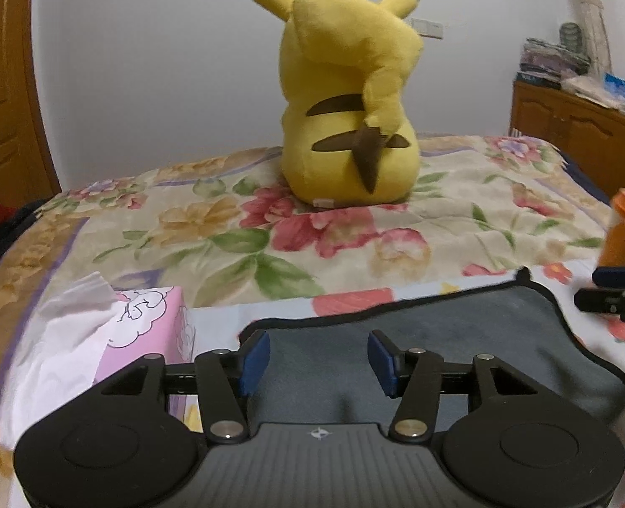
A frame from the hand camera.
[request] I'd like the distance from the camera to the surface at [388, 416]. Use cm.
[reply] 17.3 cm
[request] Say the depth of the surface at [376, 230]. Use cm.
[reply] 42.1 cm
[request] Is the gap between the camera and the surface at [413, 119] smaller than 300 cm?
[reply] yep
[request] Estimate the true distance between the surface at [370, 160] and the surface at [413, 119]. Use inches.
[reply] 48.5 in
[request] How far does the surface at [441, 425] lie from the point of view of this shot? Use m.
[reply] 0.161 m
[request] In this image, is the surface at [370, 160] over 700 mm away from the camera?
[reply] nope
